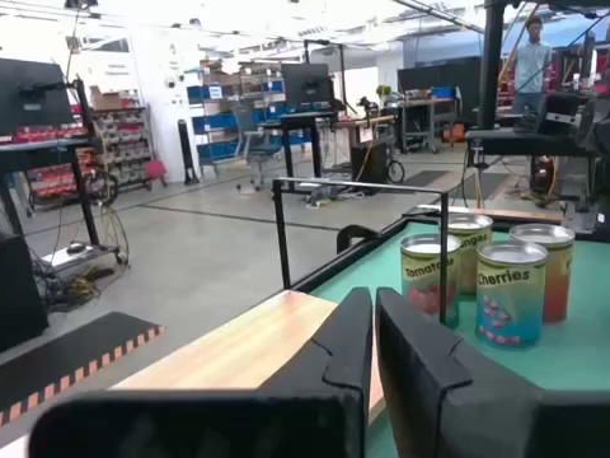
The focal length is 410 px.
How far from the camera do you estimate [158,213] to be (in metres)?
4.81

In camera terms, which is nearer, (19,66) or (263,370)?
(263,370)

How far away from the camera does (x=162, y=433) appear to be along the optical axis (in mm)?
37

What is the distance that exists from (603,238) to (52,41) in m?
5.91

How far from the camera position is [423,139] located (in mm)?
5813

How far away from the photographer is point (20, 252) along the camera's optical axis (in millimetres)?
2252

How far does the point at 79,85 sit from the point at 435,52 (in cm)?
455.9

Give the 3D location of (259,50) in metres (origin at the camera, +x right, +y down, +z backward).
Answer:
(-0.622, -2.506, -5.846)

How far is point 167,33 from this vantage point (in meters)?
5.75

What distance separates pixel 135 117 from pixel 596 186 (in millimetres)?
6135

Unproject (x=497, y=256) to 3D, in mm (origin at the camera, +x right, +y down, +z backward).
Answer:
(192, 27, -396)

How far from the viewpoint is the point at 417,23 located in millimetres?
5459

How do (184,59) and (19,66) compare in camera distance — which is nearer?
(19,66)

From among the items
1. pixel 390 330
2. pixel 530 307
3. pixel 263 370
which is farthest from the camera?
pixel 530 307

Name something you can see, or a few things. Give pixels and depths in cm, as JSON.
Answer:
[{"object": "clustered cans", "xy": [510, 293], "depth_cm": 38.0}]

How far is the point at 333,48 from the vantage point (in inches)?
219.55

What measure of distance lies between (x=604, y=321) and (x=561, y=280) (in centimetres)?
6.9

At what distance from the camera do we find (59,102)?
9.479 feet
